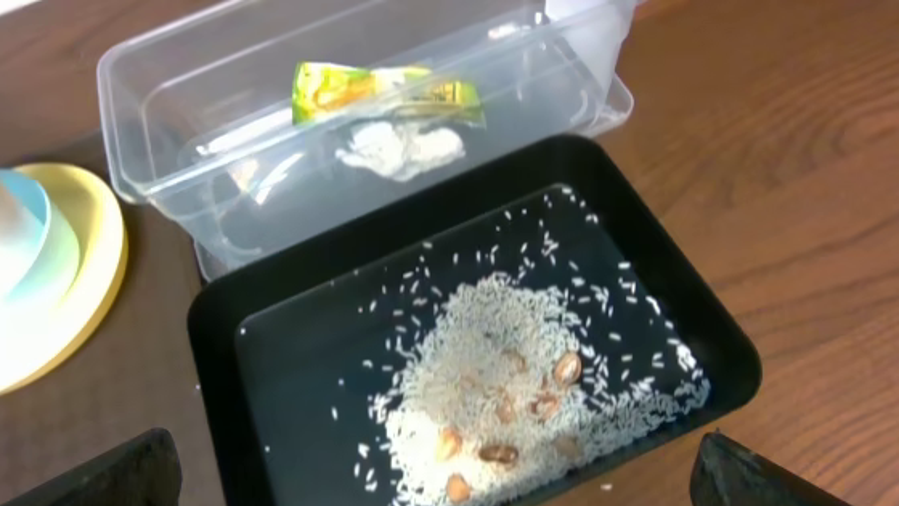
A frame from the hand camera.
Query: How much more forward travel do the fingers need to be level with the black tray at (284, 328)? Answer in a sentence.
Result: The axial distance from the jaws to the black tray at (284, 328) is 21.6 centimeters.
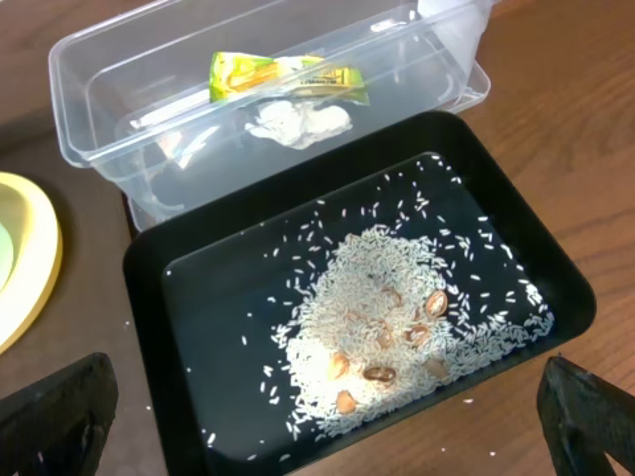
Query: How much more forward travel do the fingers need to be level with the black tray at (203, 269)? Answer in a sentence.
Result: The axial distance from the jaws to the black tray at (203, 269) is 21.7 centimeters.
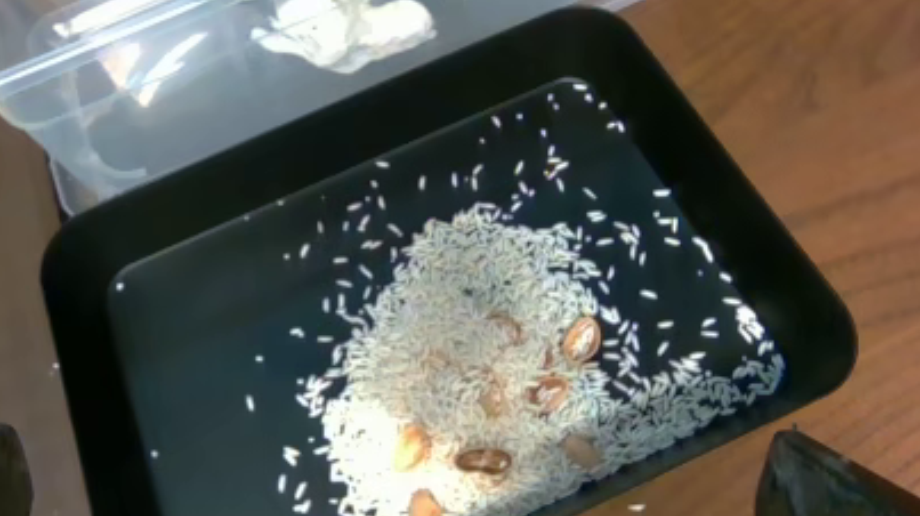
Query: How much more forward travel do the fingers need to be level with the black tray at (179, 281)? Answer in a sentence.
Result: The axial distance from the jaws to the black tray at (179, 281) is 21.7 centimeters.
